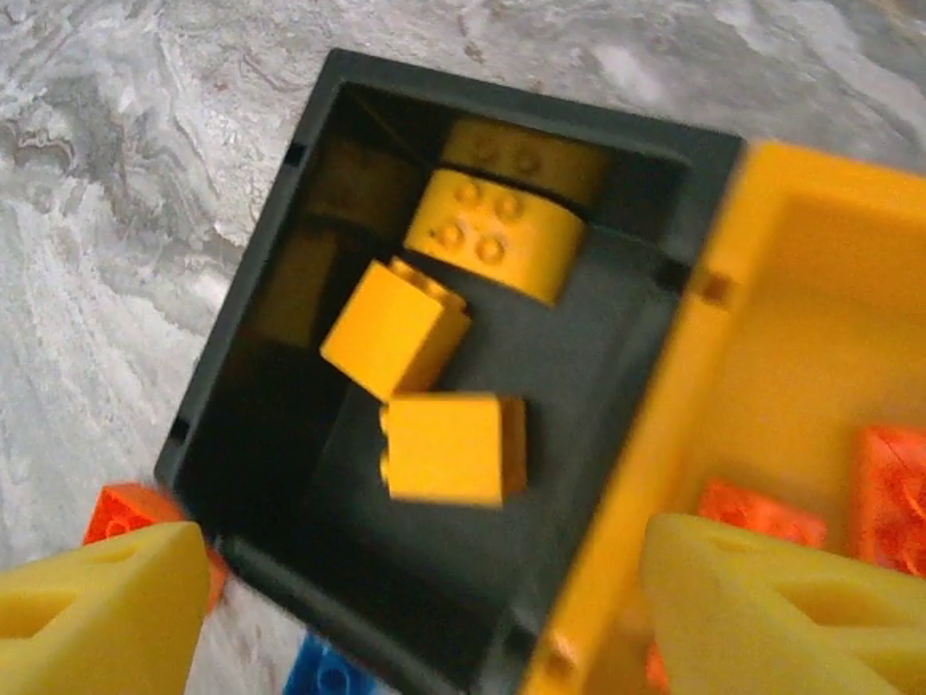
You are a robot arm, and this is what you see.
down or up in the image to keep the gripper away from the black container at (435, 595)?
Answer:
Up.
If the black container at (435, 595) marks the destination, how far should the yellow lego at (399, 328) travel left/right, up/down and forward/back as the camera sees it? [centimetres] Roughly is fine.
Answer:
1 cm to the right, 10 cm down, 1 cm forward.
